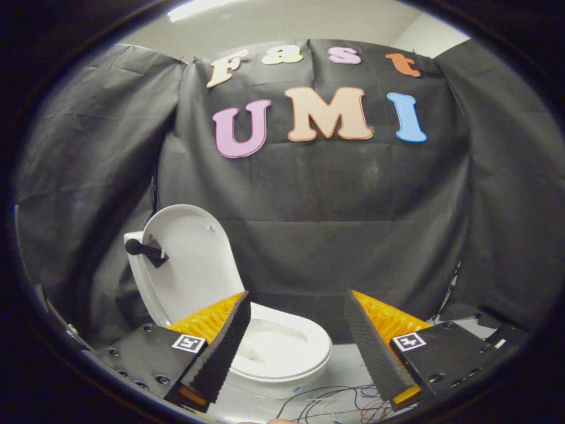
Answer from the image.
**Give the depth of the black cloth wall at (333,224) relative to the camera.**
74.6 cm

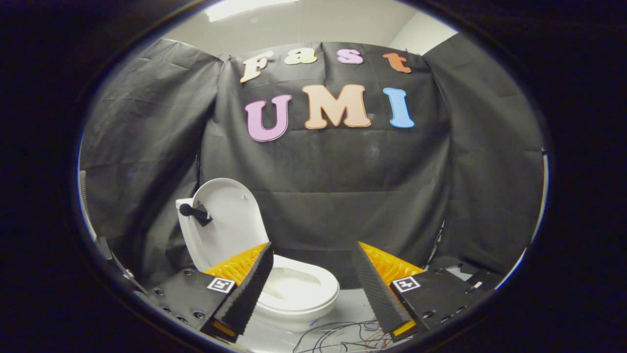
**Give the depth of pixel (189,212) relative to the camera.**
37.0 cm

